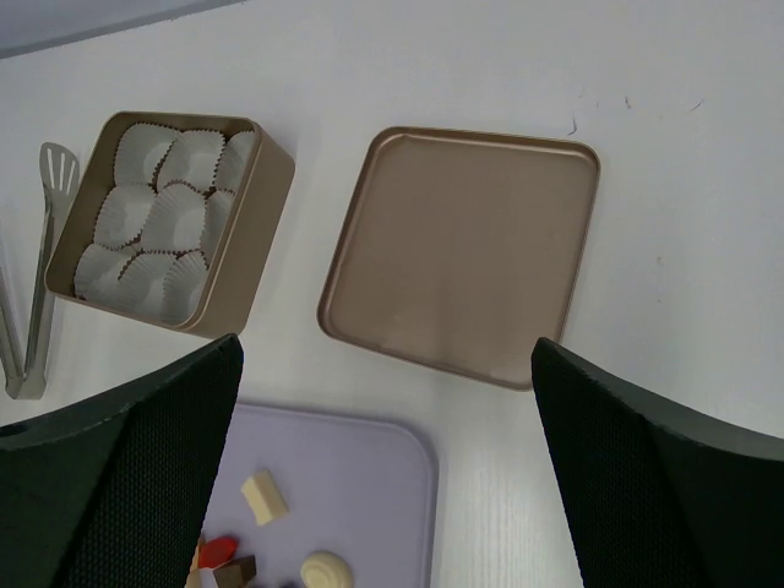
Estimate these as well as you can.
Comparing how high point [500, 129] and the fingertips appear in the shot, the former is higher.
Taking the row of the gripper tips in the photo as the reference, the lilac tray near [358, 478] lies below it.
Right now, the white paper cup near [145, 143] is 0.435 m from the gripper tips.
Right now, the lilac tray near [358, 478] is 0.231 m from the gripper tips.
